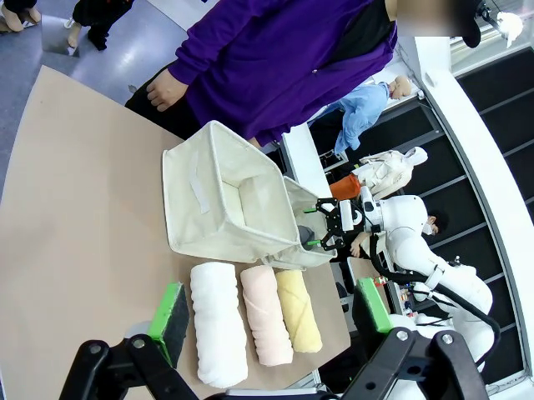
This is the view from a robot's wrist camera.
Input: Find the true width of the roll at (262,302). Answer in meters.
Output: 0.07 meters, roughly.
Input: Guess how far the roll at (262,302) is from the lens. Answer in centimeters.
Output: 60 centimeters from the camera.
